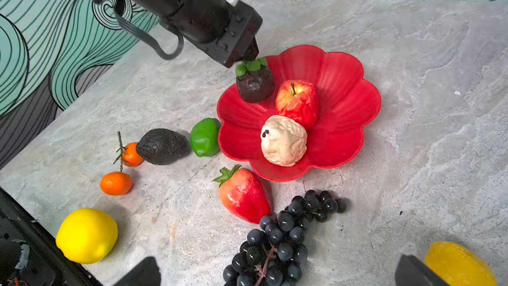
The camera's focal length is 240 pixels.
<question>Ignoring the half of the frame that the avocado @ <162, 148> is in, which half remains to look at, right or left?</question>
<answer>right</answer>
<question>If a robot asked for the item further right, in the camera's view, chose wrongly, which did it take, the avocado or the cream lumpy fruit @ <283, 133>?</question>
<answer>the avocado</answer>
